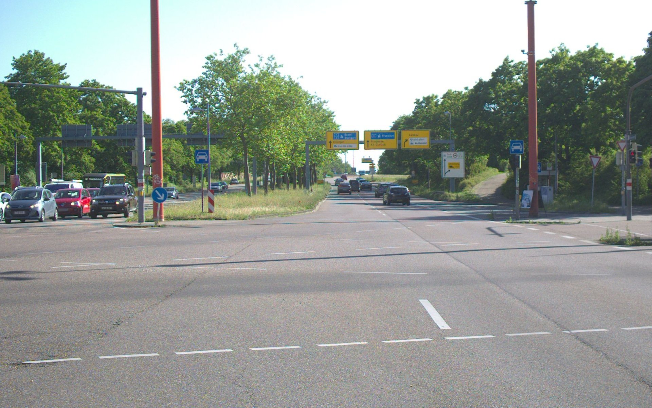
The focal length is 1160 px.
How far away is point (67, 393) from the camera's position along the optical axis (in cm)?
879

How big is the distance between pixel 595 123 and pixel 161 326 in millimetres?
65672

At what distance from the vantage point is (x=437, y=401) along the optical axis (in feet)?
28.1

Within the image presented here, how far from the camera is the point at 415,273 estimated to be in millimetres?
20073

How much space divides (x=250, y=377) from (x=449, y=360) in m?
1.95

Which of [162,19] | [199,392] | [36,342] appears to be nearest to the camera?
[199,392]

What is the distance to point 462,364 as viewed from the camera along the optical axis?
403 inches

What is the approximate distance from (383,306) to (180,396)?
6534mm

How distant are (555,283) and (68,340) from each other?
908cm

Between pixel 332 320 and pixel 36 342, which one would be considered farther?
pixel 332 320

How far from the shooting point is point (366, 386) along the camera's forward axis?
9.08 meters

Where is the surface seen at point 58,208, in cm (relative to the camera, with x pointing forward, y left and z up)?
(5195, 1184, -39)

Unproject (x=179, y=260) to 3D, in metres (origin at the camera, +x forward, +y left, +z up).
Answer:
(23.17, 2.87, -1.21)

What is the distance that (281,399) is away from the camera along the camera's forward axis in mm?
8588

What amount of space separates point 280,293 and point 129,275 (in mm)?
4070

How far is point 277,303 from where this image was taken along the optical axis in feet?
49.6

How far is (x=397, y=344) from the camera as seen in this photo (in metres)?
11.6

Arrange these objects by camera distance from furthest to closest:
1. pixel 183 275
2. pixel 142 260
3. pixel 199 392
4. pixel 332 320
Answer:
1. pixel 142 260
2. pixel 183 275
3. pixel 332 320
4. pixel 199 392

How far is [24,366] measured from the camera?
33.4ft

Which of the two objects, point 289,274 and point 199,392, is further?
point 289,274

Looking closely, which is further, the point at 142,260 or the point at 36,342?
the point at 142,260

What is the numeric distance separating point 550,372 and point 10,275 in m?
12.1

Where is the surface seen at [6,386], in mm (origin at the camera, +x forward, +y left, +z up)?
(9143, 2491, -1455)
